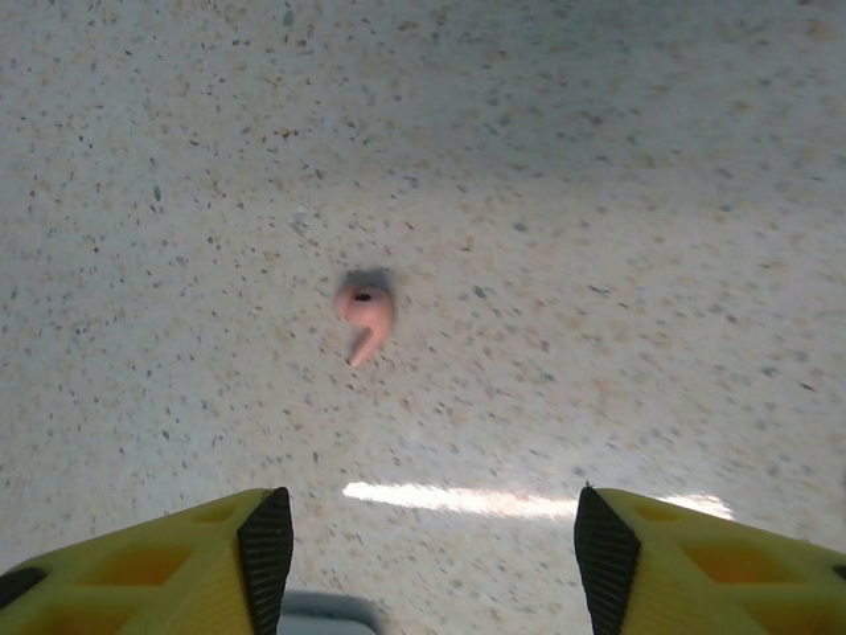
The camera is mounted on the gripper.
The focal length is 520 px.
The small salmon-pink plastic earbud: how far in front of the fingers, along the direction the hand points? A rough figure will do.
Around 10 cm
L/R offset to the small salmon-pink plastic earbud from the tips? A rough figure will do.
2 cm left
